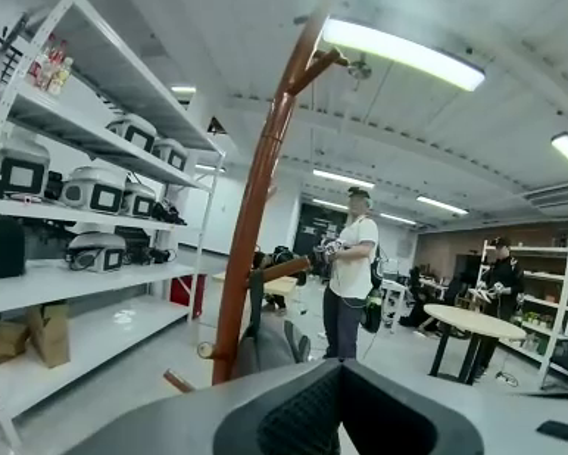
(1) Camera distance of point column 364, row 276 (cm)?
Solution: Somewhere near 156.0 cm.
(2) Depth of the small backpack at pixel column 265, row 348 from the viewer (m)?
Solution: It's 0.231 m away.
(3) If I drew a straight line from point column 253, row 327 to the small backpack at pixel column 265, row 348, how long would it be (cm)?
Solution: Best guess: 4.1 cm.
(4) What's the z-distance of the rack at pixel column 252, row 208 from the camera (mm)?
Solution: Depth: 292 mm.
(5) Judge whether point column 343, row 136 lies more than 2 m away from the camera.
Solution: yes
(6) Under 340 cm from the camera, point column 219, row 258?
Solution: no
